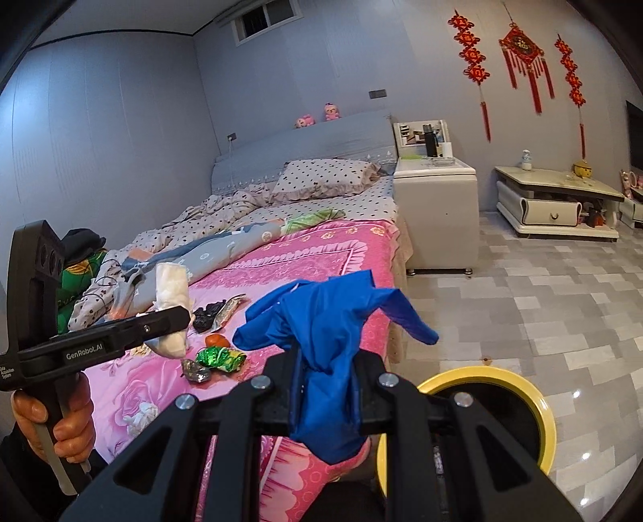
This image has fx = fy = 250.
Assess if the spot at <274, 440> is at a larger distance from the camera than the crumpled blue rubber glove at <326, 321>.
Yes
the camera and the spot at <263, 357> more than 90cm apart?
No
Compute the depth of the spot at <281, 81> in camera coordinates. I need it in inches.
That's 77.5in.
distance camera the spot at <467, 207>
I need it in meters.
That's 1.076m.
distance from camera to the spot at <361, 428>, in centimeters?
Roughly 6.2cm from the viewpoint.
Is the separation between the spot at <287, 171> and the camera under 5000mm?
Yes
